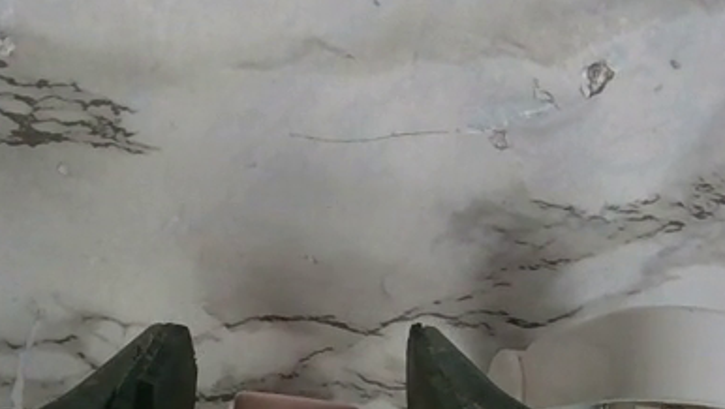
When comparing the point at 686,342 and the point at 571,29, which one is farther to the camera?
the point at 571,29

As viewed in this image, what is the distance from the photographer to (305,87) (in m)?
0.183

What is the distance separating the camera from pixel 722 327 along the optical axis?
5.19 inches

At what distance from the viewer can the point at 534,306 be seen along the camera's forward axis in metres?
0.198

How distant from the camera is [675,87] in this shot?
0.188m

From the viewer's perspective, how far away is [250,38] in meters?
0.179

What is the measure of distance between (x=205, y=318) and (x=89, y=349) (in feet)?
0.098

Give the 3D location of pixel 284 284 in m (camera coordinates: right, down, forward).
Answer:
(-0.019, 0.019, 0.193)

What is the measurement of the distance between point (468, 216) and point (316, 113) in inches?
1.69

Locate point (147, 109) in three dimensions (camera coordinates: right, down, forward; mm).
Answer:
(-48, -21, 181)

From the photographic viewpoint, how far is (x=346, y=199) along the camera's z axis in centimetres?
18.9

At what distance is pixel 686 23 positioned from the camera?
0.185 m

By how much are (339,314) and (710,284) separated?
9.0 centimetres

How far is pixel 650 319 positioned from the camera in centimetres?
13.3

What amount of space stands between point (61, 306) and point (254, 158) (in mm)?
59

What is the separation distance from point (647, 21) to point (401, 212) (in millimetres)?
69

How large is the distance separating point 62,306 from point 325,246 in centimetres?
6.5

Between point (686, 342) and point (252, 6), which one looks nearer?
point (686, 342)

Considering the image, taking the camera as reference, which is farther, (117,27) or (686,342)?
(117,27)

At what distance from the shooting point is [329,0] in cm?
17.9

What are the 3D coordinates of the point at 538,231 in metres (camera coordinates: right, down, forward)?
(0.041, 0.007, 0.194)
